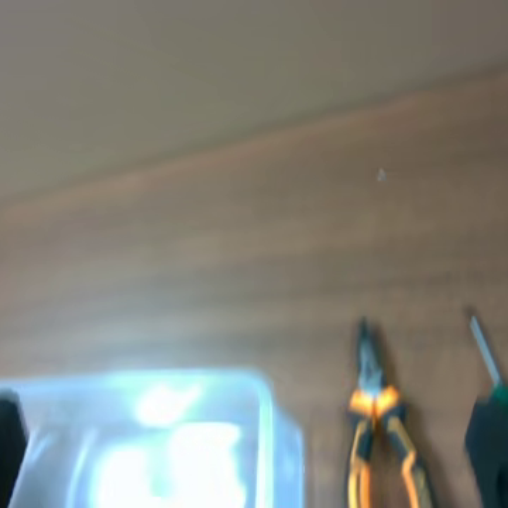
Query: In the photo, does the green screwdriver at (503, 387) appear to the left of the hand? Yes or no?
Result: No.
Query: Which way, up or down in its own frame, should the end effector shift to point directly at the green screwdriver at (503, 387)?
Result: down
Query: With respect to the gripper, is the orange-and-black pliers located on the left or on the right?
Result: right
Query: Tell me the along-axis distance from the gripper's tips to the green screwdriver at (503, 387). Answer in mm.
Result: 166
